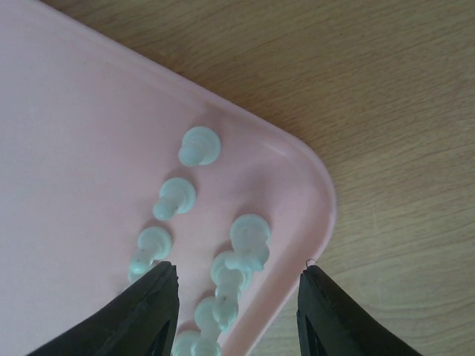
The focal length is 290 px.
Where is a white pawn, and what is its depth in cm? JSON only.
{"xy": [177, 190], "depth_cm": 12.1}
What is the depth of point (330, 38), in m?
0.109
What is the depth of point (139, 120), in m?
0.122
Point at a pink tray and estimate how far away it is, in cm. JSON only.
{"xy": [96, 118], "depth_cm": 12.4}
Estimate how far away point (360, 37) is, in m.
0.108
